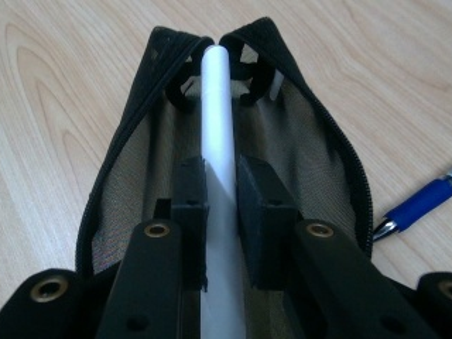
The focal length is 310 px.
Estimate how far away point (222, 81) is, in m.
0.13
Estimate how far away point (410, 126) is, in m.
0.19
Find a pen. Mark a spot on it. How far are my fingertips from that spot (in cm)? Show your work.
Where the fingertips would meet: pixel (214, 187), depth: about 11.2 cm
Pen: pixel (449, 184), depth: about 16.4 cm
Ahead = object depth - fingertip depth = 16.4 - 11.2 = 5.2 cm
Right of the fingertips: about 13.1 cm
Down from the fingertips: about 0.2 cm
Straight-line distance = sqrt(ahead^2 + right^2 + down^2) = sqrt(5.2^2 + 13.1^2 + 0.2^2) = 14.1 cm
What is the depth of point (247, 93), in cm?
19.8
